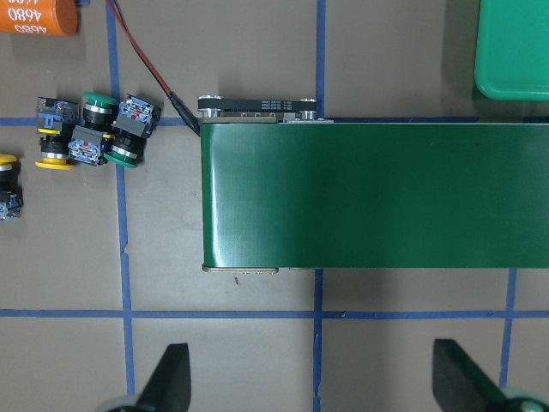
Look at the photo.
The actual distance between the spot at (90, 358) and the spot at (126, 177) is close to 23.9 cm.
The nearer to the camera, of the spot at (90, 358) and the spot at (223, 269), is the spot at (223, 269).
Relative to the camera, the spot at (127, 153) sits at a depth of 44.7 cm.
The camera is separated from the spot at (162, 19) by 45.2 cm.
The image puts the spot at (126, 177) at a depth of 48.1 cm.
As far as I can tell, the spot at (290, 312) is 49.9 cm from the camera.
